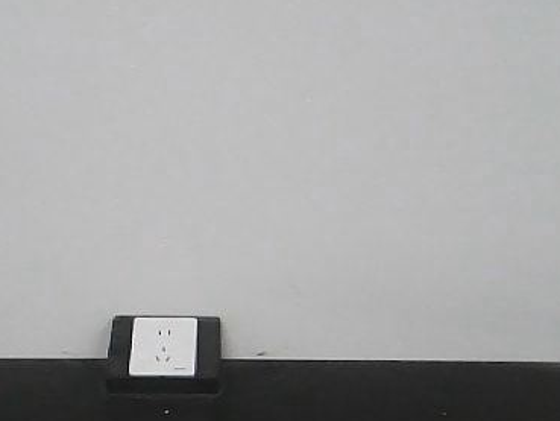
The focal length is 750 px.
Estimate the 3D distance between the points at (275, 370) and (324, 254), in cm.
17.4
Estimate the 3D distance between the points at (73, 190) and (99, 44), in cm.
18.1
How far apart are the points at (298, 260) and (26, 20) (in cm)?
44.1
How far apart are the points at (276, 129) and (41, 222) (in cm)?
32.4
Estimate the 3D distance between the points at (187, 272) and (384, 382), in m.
0.302
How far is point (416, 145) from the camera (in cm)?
92.4
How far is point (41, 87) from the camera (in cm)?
90.0
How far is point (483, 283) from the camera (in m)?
1.003
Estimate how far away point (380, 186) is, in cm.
94.4
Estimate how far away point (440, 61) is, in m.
0.890
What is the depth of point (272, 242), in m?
0.981
